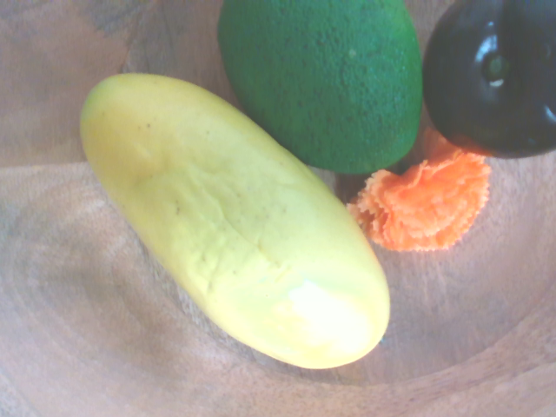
estimated depth of the spot at pixel 76,400 (mm) = 220
the spot at pixel 223,304 vs the spot at pixel 77,62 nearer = spot at pixel 223,304
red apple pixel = No red apple in this image
the mango at 233,219 depth from viewpoint (mm) = 159
